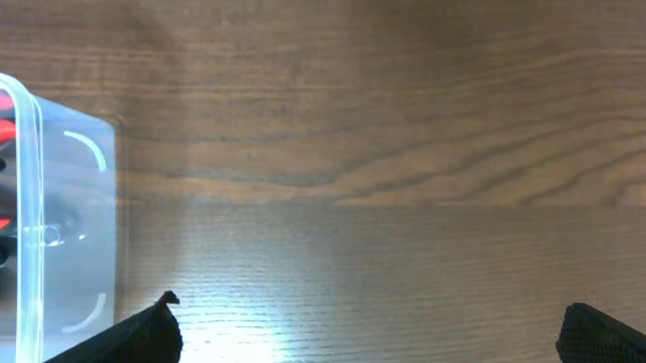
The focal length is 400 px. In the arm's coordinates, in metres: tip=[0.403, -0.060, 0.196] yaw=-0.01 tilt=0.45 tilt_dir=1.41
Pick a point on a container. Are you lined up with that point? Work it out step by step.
Container: pixel (59, 255)
Spot straight below the gripper: (348, 242)
Gap right in the picture ≈ -0.209 m
Gap up in the picture ≈ -0.011 m
Picture right, in the arm's axes = (cos(yaw), sin(yaw)) = (cos(-0.01), sin(-0.01)) = (1.000, -0.010)
Picture up, in the arm's axes = (-sin(yaw), cos(yaw)) = (0.010, 1.000)
Move = gap right × picture right + gap up × picture up = -0.209 × (1.000, -0.010) + (-0.011) × (0.010, 1.000) = (-0.209, -0.009) m
Goal = tip + move = (0.403, -0.060) + (-0.209, -0.009) = (0.194, -0.069) m
Distance to move = √((-0.209)² + (-0.009)²) = 0.209 m
Lined up (within 0.02 m)? 0.209 ≥ 0.02, so no
